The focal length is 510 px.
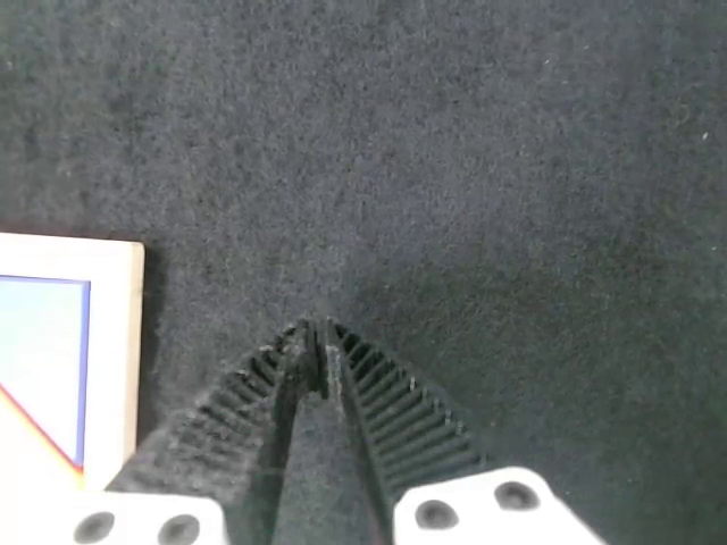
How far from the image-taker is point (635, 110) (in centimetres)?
14.3

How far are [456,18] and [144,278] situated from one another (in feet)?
0.364

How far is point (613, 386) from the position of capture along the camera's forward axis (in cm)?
14.5

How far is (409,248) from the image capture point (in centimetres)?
14.3

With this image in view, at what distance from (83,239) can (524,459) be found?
133 mm

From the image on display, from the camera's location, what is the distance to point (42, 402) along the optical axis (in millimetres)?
135

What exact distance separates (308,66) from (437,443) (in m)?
0.104

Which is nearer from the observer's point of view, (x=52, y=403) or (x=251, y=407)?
(x=251, y=407)

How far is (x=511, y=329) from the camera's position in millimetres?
144

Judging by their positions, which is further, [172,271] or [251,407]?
[172,271]

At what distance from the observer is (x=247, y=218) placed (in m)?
0.142

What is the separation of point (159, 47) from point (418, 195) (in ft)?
0.266

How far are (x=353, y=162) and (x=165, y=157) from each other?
51mm

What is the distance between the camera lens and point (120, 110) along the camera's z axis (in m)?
0.141

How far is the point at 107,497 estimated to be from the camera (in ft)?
0.245

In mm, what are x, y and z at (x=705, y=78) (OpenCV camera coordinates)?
(97, -52, 143)

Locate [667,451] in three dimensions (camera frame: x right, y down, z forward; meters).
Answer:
(0.088, 0.053, 0.146)

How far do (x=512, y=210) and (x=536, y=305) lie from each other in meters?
0.027

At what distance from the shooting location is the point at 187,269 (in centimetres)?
14.2

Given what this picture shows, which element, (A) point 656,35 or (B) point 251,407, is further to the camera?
(A) point 656,35

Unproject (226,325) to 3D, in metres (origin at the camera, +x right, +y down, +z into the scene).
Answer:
(-0.036, 0.017, 0.143)
